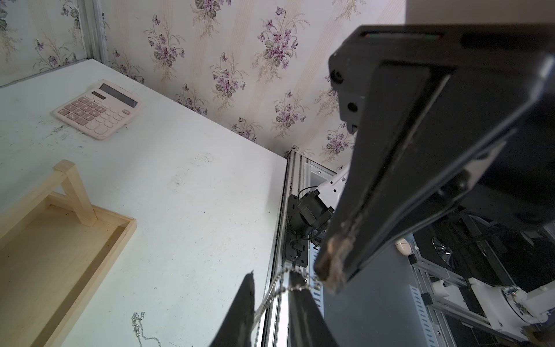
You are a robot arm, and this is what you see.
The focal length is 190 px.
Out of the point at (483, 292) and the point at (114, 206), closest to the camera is the point at (114, 206).
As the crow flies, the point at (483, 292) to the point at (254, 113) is 101.8 centimeters.
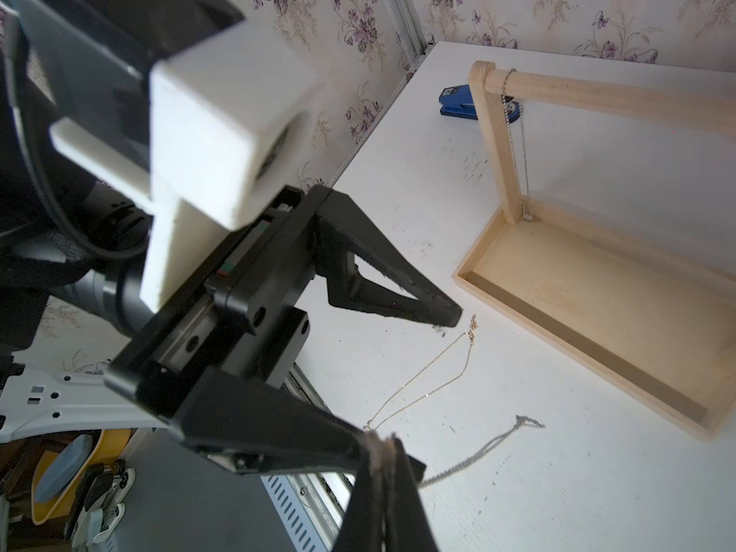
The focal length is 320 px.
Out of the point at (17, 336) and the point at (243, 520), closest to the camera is the point at (17, 336).
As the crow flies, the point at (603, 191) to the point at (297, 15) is 60.1 centimeters.
